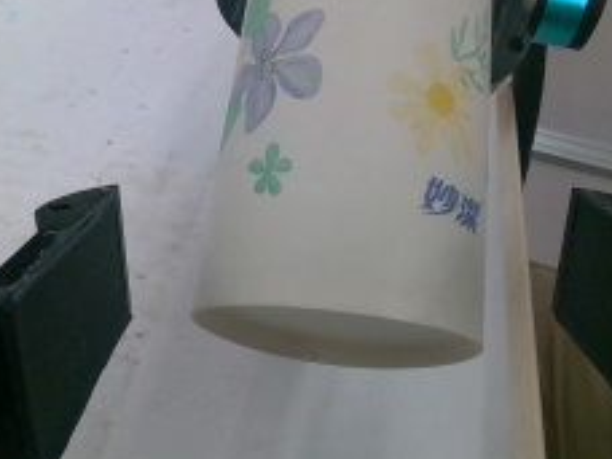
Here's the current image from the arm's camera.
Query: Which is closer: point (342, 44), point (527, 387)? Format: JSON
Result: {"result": "point (342, 44)"}
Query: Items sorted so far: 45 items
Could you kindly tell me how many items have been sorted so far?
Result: 45 items have been sorted so far.
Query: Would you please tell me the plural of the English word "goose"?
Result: Geese
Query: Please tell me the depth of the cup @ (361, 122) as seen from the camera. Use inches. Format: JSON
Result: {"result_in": 3.8}
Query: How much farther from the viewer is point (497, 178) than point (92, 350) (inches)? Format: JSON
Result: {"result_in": 8.3}
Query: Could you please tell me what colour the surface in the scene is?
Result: Mostly white or pale grey
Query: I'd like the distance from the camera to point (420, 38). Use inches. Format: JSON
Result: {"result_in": 4.0}
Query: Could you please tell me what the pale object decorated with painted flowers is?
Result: It looks like a paper cup.
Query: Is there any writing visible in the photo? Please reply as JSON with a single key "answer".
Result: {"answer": "yes"}
